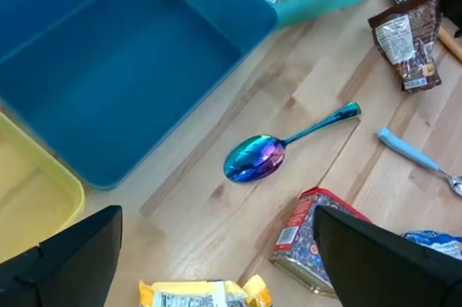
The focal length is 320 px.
The blue bin at (101, 72) is positioned to the gripper's left.
Per the wrist feed, pointing the jaws at the blue bin at (101, 72) needs a move up.
For the fingertips to be even with the blue bin at (101, 72), the arm must advance 24.3 centimeters.
